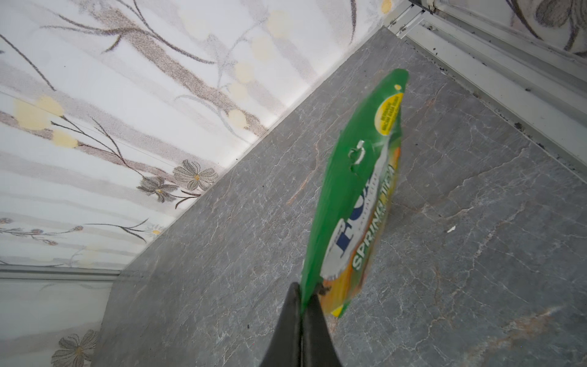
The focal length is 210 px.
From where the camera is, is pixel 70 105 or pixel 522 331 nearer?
pixel 522 331

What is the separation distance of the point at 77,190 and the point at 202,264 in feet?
1.206

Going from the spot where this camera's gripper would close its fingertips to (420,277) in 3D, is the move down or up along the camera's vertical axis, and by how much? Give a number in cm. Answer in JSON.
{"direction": "down", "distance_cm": 3.9}

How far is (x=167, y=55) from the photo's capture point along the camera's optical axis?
35.2 cm

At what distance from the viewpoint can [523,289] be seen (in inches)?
6.09

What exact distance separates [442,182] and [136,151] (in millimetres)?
575

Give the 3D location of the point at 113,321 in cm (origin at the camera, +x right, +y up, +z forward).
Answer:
(-56.5, -41.0, 62.3)

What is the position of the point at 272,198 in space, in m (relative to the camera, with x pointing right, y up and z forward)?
(-0.051, -0.038, 0.368)

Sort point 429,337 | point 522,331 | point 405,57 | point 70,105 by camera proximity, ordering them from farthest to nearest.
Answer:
point 70,105 → point 405,57 → point 429,337 → point 522,331

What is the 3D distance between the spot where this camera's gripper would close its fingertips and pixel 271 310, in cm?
23.2

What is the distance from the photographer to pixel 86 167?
46.3cm

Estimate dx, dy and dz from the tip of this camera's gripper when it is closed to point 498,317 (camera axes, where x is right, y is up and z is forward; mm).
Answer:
(150, -51, 63)

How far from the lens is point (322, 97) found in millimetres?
378

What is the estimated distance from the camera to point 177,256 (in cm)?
51.3

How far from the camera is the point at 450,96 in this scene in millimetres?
234

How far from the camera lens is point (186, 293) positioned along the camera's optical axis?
17.08 inches

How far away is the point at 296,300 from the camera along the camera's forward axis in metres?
0.080

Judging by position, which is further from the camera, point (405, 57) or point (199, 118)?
point (199, 118)

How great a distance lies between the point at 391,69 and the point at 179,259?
0.579 metres

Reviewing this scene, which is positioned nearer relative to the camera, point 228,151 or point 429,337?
point 429,337

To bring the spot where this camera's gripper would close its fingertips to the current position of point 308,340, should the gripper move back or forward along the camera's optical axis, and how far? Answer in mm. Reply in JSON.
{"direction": "back", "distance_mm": 31}

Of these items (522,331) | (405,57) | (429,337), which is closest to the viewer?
(522,331)

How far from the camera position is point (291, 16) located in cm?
35.1

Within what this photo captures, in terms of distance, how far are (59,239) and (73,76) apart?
20.60 inches

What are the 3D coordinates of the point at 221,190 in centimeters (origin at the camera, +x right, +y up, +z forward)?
(-18.9, -3.1, 49.2)

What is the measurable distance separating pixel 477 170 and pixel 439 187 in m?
0.034

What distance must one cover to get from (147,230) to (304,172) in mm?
613
